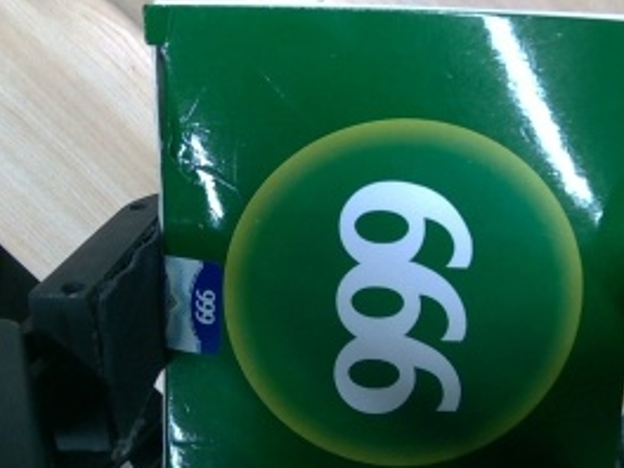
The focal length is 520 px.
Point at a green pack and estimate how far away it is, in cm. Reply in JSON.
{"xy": [407, 147], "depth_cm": 7.6}
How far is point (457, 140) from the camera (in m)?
0.075
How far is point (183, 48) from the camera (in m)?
0.075
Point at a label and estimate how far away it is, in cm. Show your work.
Location: (405, 277)
Opposite edges: (228, 291), (582, 291)
Size in the image = 582 - 228 = 354 px
Physical size ~ 5.5 cm
Distance from the camera = focal length * physical size / size in the image = 520 * 5.5 / 354 = 8.1 cm
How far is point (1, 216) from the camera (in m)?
0.253
